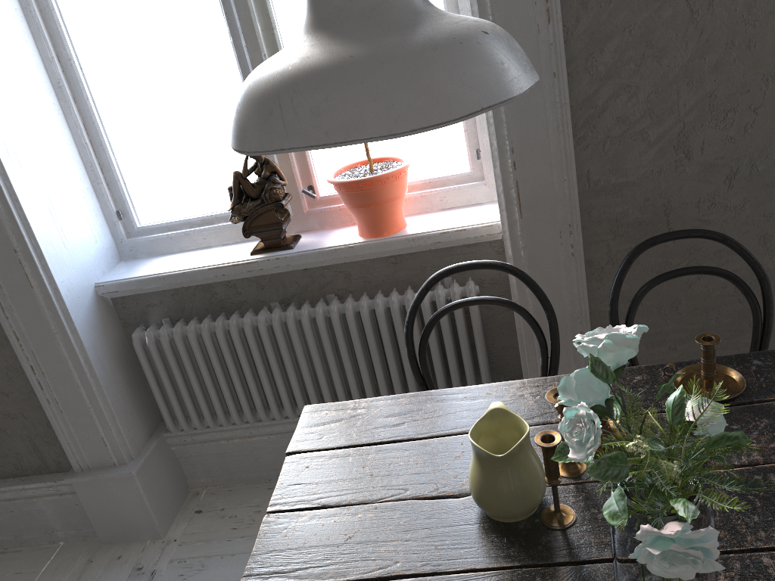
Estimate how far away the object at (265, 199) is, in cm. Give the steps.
Edge pixels: (246, 155), (270, 252)
Physical size ≈ 31.9 cm
Size in pixels = √((270 - 246)² + (252 - 155)²) = 100 px
Focal length ≈ 670 px
Distance from the camera = focal length · physical size / size in pixels = 670 · 31.9 / 100 = 213.7 cm
